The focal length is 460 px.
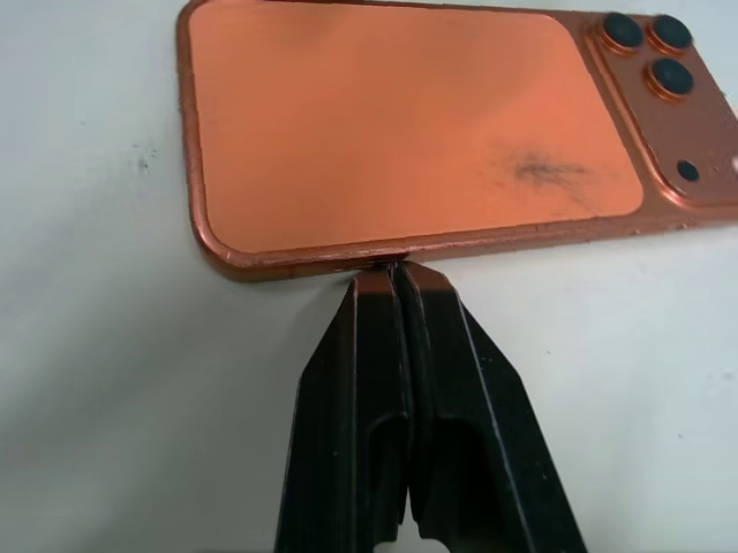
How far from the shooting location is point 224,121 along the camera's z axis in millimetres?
100

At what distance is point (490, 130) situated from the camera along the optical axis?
0.114 meters

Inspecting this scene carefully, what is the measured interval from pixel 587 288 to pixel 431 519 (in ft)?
0.251

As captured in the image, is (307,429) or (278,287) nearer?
(307,429)

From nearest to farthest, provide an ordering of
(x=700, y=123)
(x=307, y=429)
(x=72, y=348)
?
(x=307, y=429)
(x=72, y=348)
(x=700, y=123)

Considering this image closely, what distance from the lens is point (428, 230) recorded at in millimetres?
100

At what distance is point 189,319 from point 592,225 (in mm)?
95

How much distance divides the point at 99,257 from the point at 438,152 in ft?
0.262

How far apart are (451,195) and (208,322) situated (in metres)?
0.060

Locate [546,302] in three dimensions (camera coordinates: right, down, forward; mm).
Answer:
(45, 7, 111)

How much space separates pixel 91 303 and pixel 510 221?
0.093m

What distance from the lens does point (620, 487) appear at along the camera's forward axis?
10.0 cm

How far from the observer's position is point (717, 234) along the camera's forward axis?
133 millimetres

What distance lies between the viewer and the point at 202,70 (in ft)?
0.341

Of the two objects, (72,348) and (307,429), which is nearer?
(307,429)

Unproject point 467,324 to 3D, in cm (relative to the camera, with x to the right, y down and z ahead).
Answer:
(1.6, 0.8, 7.0)

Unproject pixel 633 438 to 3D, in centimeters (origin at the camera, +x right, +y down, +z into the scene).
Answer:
(6.3, 3.8, 10.5)

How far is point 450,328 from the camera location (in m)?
0.068

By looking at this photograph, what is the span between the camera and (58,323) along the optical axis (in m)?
0.093

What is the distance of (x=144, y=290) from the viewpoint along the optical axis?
0.317ft

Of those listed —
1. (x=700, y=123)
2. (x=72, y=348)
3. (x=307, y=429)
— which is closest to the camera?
(x=307, y=429)

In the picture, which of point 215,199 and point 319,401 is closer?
point 319,401
